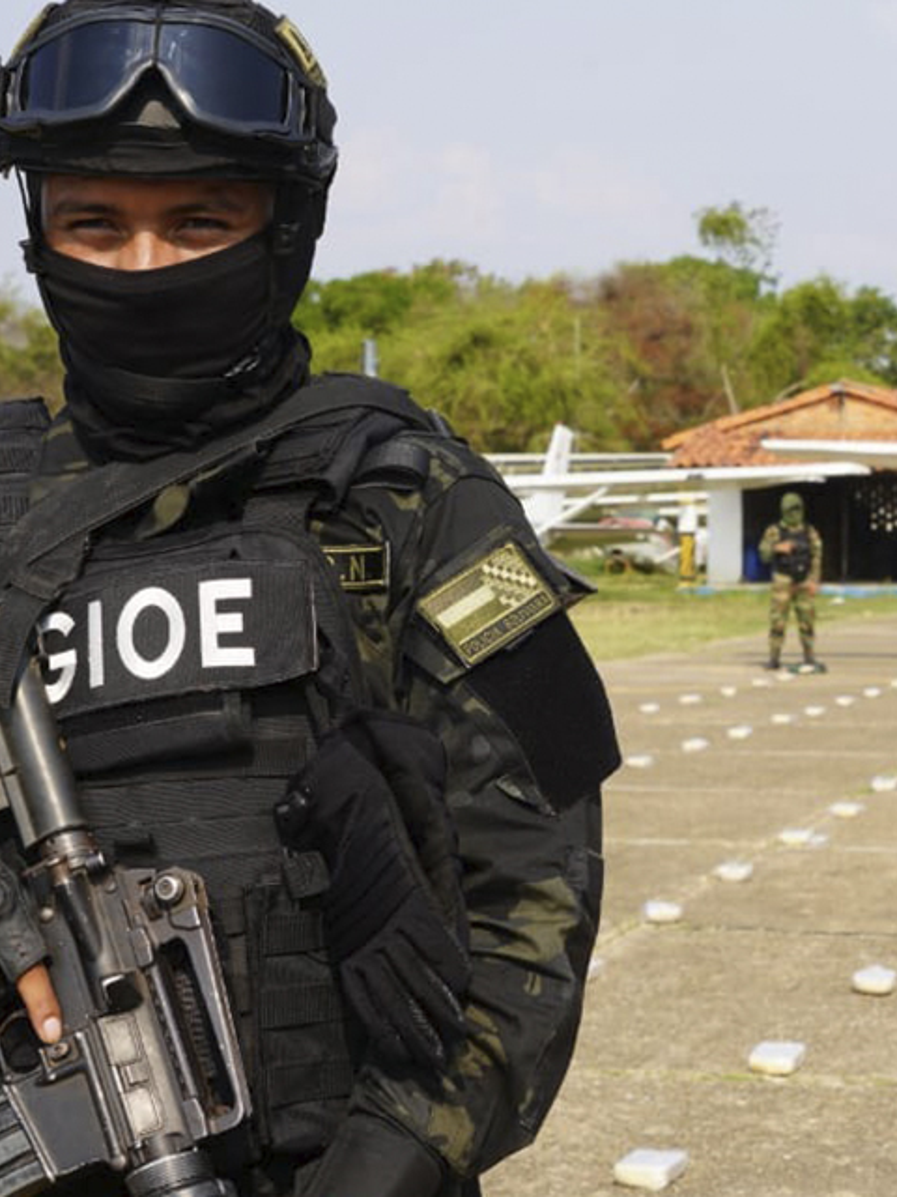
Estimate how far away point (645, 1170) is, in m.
4.82
